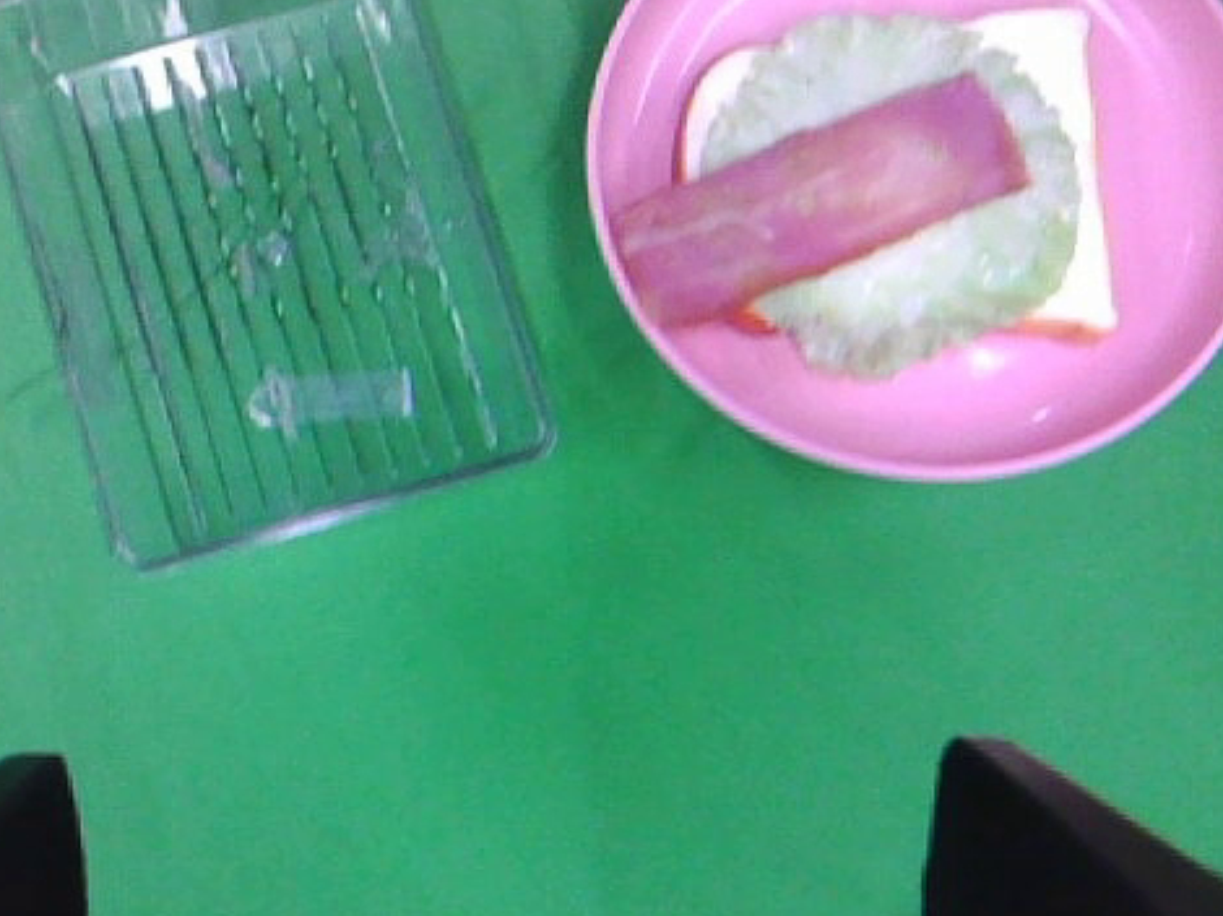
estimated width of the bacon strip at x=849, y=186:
43 mm
